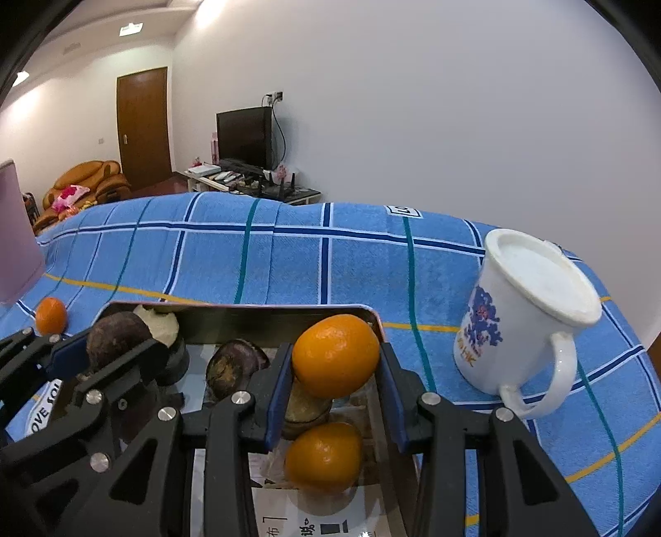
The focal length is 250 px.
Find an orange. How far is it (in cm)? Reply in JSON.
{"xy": [335, 355], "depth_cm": 9.8}
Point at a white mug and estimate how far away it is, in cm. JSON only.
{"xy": [524, 326], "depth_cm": 11.0}
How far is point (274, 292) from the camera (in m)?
0.22
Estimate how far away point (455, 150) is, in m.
0.86
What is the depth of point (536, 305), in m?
0.10
